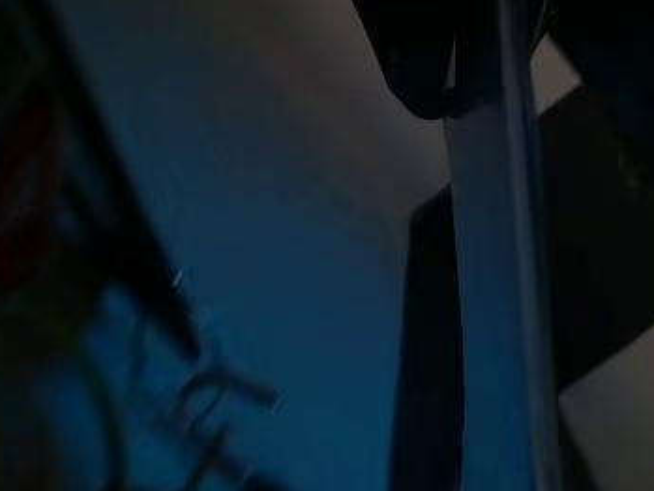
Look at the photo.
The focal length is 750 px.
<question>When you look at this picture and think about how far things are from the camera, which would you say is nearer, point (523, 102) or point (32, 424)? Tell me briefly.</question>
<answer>Point (523, 102) is closer to the camera.</answer>
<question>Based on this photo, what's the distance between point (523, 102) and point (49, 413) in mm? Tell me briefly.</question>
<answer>roughly 81 millimeters</answer>
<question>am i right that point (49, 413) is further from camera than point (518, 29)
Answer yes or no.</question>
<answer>yes</answer>
